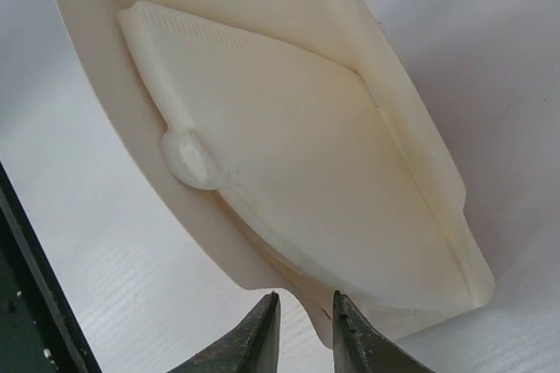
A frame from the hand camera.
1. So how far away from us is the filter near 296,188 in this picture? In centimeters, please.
12.5 cm
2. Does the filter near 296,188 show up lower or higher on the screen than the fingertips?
higher
